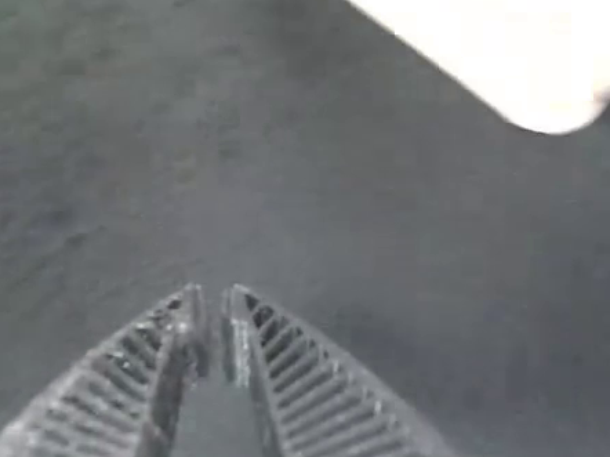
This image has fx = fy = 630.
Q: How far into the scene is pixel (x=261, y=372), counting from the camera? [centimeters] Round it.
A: roughly 10 centimeters
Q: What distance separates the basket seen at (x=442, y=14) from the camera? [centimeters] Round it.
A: roughly 18 centimeters
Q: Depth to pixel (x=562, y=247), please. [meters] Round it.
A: roughly 0.19 meters
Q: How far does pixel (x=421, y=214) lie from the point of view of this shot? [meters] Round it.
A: roughly 0.18 meters
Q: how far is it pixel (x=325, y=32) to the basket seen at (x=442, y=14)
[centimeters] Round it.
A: roughly 3 centimeters
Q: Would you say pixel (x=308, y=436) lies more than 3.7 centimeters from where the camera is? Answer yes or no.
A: yes
